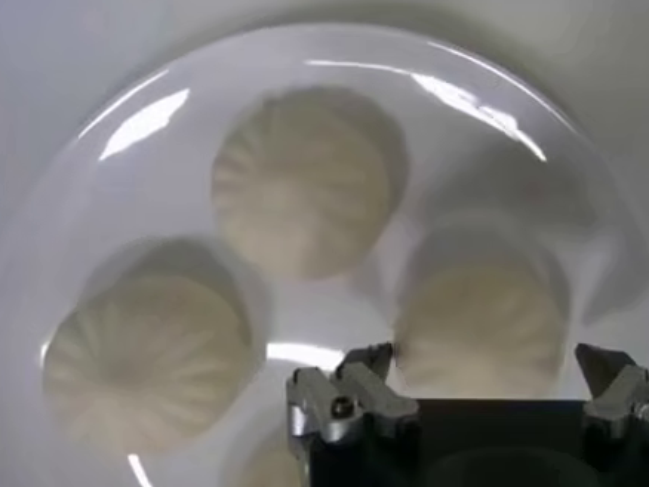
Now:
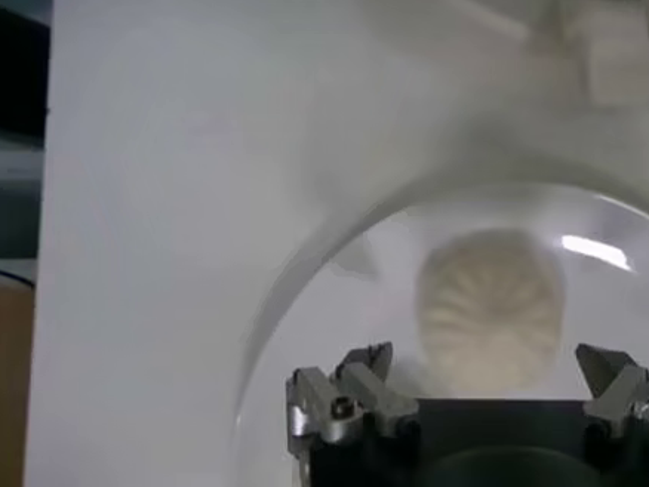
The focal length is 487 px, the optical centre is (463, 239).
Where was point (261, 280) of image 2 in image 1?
[45, 142]
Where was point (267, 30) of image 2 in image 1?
out of view
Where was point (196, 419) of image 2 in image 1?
out of view
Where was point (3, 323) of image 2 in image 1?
out of view
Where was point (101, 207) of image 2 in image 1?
out of view
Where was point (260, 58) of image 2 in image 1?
out of view
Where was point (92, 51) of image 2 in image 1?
out of view
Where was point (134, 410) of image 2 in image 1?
out of view
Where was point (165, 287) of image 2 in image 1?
out of view
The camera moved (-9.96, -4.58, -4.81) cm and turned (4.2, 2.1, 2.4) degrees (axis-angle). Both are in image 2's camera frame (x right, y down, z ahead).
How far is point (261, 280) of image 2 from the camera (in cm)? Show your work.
In image 1: (45, 142)
Lens distortion: small
With the camera's turn undone = (45, 142) rotated by (-4.2, -2.1, -2.4) degrees = (15, 194)
Shift in x = 15 - 261 = -246 px
Pixels from centre = 15 - 463 = -448 px
Depth = (focal length * move right - pixels from centre * move ahead) / shift = (487 * (-9.96) - (-448) * (-4.81)) / (-246) = (-4850.52 - 2154.88) / (-246) = -7005.4 / (-246) = 28.5 cm
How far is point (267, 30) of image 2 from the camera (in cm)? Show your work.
In image 1: out of view, so can't triangulate
Estimated depth ~ 29.3 cm
